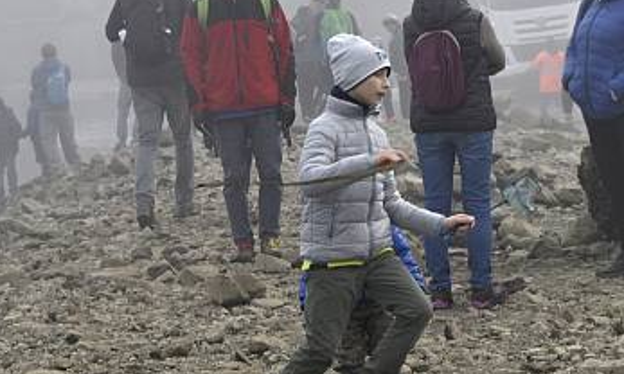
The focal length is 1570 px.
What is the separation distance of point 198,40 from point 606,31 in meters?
2.53

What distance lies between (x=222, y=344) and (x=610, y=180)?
2411 millimetres

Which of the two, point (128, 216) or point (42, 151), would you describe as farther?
point (42, 151)

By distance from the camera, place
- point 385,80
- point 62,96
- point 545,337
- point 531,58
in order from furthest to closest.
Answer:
point 531,58
point 62,96
point 545,337
point 385,80

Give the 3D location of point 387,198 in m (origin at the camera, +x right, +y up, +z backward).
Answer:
(0.29, -0.04, -5.99)

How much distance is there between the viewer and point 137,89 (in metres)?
10.9

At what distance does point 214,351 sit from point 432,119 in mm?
1617

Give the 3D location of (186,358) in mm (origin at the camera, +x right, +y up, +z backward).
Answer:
(-625, -852, -7793)

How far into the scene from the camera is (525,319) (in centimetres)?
824

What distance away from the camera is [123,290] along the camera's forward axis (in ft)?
31.5

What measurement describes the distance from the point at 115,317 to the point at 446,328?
2027 millimetres

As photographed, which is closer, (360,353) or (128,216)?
(360,353)

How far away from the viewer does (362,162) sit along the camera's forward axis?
5703 millimetres

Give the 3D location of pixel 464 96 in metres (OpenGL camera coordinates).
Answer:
(0.77, 0.46, -8.01)

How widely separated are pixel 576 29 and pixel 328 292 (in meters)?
3.37

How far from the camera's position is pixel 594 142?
8.80 metres

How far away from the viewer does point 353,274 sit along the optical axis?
5.88m

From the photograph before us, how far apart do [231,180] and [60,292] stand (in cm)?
130

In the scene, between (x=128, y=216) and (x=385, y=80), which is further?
(x=128, y=216)

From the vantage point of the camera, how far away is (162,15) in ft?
35.4

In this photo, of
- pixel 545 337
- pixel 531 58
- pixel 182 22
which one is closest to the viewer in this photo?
pixel 545 337

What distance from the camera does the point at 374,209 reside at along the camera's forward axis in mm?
5900

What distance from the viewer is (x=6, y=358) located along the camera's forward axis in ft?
26.8
